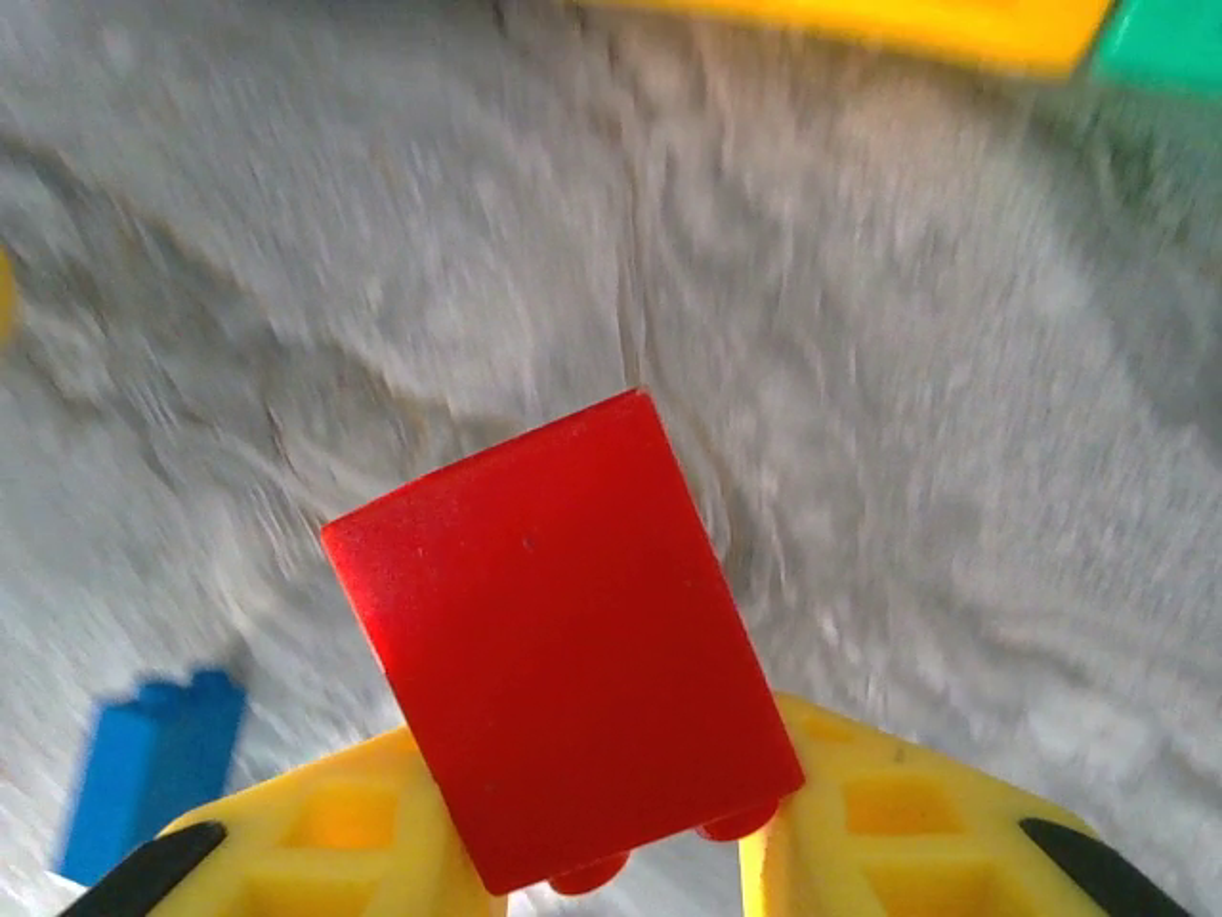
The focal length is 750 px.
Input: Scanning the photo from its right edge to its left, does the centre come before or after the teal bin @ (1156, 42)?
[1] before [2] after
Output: [2]
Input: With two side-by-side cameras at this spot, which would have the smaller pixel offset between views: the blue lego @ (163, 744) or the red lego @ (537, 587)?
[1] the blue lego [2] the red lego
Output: [1]
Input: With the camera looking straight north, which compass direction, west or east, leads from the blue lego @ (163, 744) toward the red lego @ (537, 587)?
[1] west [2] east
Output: [2]
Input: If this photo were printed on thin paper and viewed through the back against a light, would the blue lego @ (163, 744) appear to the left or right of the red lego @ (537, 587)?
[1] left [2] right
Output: [2]
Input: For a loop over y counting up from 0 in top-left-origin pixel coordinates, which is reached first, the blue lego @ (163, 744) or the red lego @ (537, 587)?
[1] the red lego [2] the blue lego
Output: [1]
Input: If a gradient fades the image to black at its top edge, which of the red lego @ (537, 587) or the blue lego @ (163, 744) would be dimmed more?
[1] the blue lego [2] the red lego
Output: [2]
